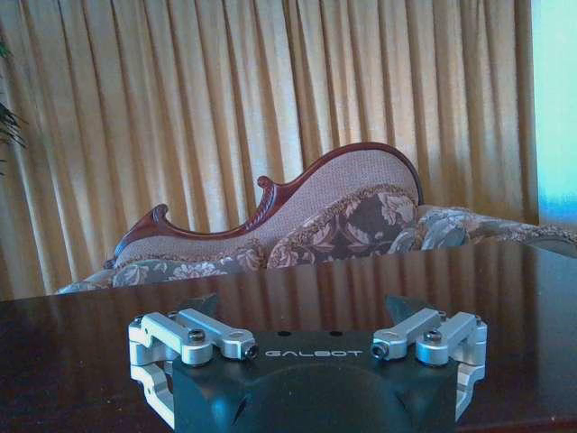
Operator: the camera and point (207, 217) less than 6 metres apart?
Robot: Yes
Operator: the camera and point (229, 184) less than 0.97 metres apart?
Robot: No
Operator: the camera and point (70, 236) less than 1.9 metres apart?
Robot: No
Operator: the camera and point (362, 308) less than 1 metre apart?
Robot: Yes
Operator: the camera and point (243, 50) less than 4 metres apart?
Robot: Yes
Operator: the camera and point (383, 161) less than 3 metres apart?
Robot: Yes
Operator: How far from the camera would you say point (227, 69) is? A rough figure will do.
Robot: I'd say 2.3 metres.
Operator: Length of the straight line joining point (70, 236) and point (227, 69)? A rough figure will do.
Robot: Close to 1.5 metres.
